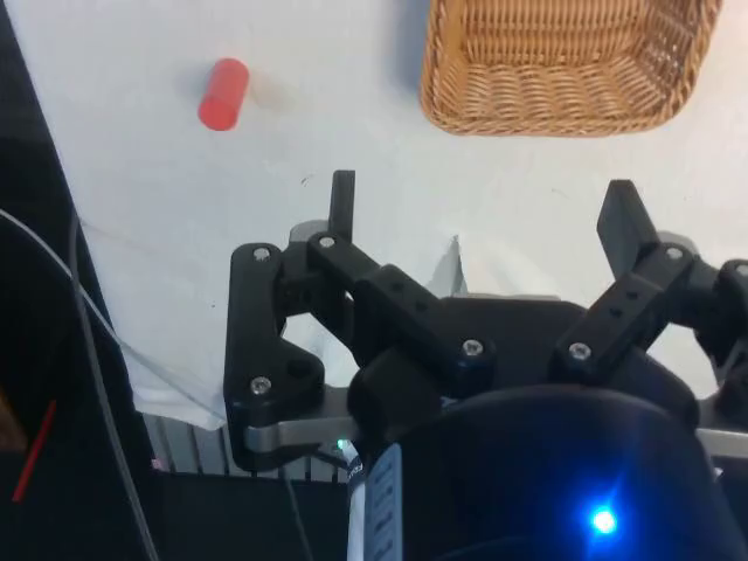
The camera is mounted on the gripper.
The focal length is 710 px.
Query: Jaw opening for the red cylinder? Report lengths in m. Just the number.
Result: 0.030
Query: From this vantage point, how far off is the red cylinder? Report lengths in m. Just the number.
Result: 0.537
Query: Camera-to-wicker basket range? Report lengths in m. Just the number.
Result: 0.546
